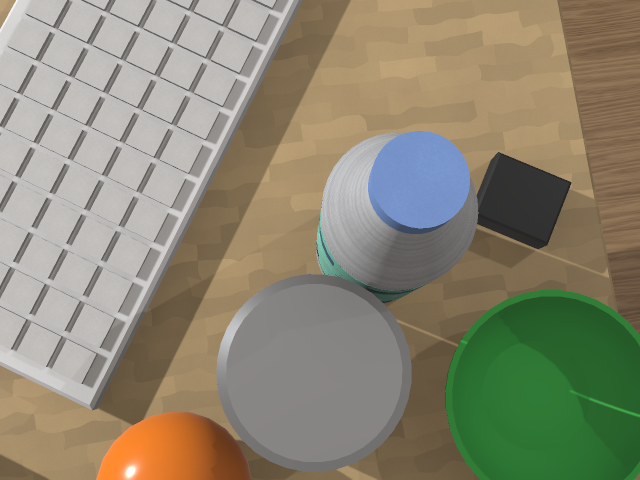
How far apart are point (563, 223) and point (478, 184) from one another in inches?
1.89

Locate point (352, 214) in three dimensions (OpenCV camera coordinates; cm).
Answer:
(1.1, -0.9, 29.0)

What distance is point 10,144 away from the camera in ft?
1.38

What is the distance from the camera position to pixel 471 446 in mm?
405

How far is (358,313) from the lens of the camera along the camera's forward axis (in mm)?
322

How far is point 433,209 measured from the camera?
25.7 centimetres

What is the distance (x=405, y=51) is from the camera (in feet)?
1.48

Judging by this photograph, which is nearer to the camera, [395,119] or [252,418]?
[252,418]

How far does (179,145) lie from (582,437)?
24.6cm

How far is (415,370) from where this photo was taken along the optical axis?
1.405 feet

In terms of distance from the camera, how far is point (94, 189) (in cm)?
42.0

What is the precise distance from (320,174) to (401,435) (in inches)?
5.43

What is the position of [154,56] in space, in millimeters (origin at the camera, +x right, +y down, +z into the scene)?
(-83, -92, 429)

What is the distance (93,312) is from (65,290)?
0.02 metres

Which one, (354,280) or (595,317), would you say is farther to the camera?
(595,317)

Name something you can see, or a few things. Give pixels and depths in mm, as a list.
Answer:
- block [520, 200]: 421 mm
- bottle [397, 213]: 256 mm

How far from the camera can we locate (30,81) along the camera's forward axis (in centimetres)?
42.6

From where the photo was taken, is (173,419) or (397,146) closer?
(397,146)
